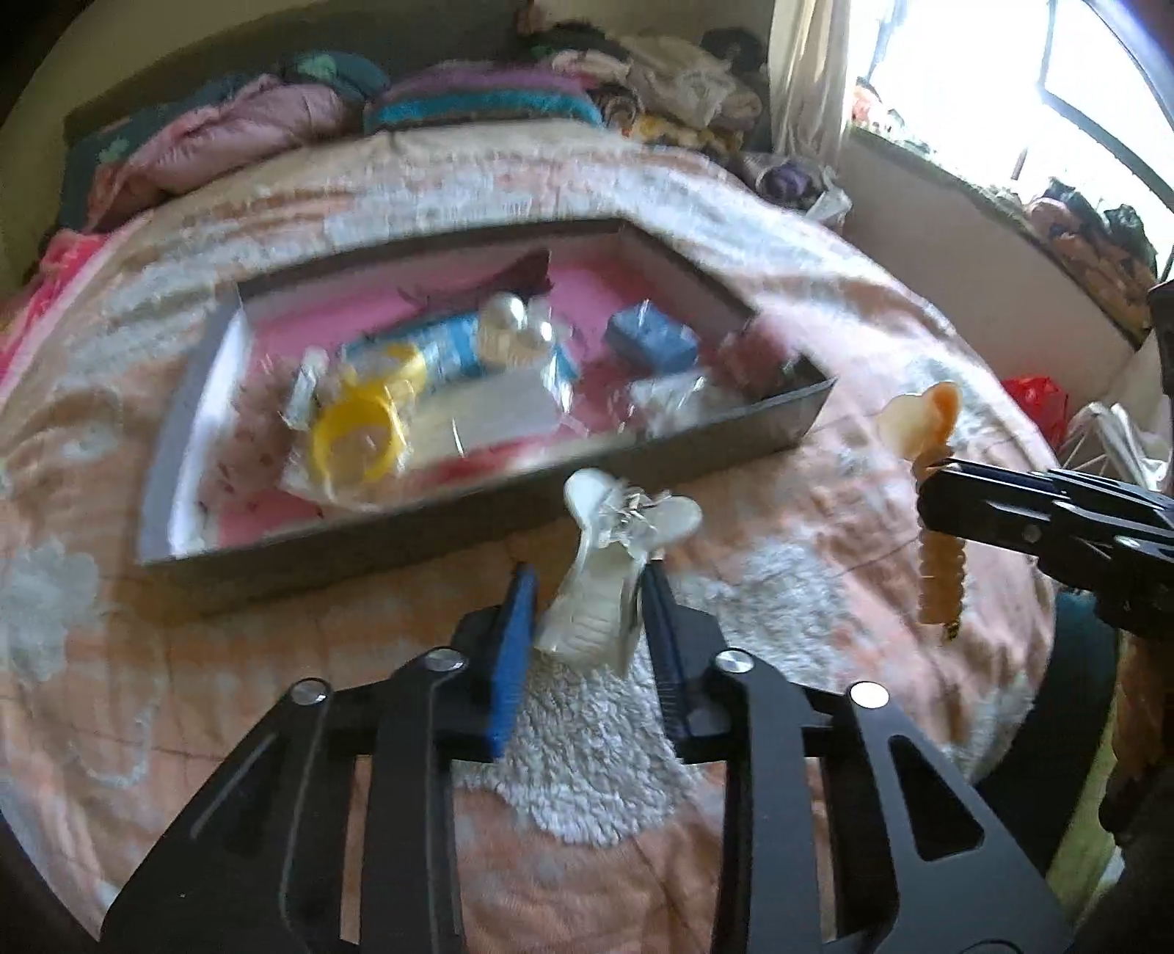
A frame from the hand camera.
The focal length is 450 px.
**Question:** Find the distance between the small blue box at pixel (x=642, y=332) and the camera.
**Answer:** 0.218 meters

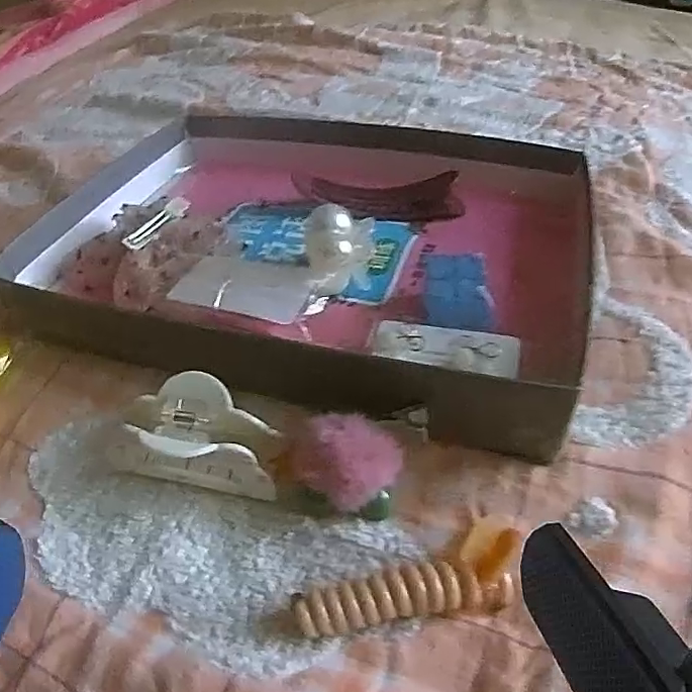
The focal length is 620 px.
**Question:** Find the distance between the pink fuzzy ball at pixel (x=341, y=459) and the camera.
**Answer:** 0.220 meters

